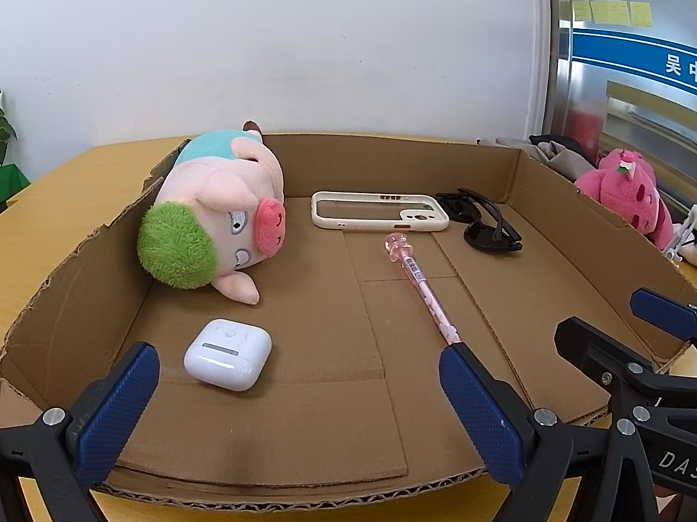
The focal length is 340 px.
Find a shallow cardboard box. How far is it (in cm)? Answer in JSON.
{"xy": [87, 264], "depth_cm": 17.0}
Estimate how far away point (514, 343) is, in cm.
19.8
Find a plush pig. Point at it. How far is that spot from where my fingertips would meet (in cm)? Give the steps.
Where the fingertips would meet: pixel (298, 334), depth ≈ 13.1 cm
Plush pig: pixel (218, 220), depth ≈ 21.4 cm
Ahead = object depth - fingertip depth = 21.4 - 13.1 = 8.3 cm
Right of the fingertips ≈ -5.3 cm
Down from the fingertips ≈ -5.2 cm
Total distance = √(ahead² + right² + down²) = √(8.3² + (-5.3)² + (-5.2)²) = 11.1 cm
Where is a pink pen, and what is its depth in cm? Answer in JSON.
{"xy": [425, 291], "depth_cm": 24.1}
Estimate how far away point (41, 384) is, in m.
0.116
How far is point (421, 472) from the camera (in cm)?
12.8
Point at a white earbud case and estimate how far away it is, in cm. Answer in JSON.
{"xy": [228, 354], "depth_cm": 16.7}
